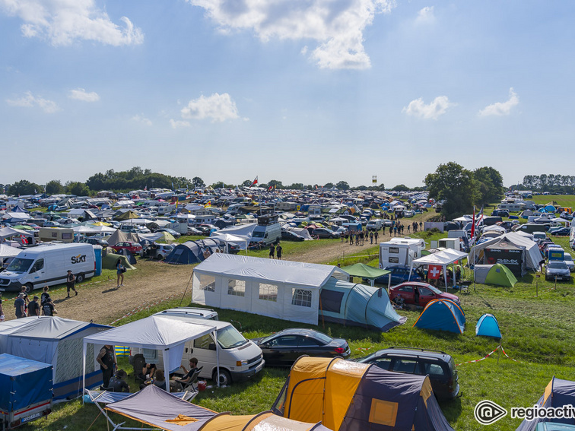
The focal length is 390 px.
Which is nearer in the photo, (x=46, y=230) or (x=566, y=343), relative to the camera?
(x=566, y=343)

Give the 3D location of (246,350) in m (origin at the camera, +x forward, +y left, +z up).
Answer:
(11.11, 1.18, -3.87)

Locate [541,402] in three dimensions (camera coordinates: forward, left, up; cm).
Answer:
(741, -487, -359)

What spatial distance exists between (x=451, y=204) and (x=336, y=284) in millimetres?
51110

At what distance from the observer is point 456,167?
62327 millimetres

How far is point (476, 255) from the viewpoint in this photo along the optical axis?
29.0 m

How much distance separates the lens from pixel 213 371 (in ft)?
35.8

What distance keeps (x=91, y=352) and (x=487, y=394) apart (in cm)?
1045

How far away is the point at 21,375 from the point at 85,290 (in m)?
14.2

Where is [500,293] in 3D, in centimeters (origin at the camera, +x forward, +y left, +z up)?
(2197, -1214, -446)

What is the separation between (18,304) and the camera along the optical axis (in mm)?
15190

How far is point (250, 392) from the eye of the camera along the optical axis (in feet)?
33.9

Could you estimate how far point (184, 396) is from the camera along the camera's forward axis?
9.09 m

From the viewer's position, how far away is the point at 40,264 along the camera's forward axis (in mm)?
20552

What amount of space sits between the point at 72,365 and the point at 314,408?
6427mm

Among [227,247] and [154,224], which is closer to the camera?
[227,247]

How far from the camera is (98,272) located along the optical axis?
24.3 m

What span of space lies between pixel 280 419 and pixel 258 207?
56.2 metres

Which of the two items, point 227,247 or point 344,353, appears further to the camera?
point 227,247

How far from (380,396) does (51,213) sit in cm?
6177

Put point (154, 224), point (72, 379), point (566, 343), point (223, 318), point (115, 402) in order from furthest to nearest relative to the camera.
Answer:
point (154, 224) > point (223, 318) > point (566, 343) > point (72, 379) > point (115, 402)

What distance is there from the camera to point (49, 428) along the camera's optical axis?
8551mm

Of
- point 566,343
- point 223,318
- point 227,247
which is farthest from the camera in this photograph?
point 227,247
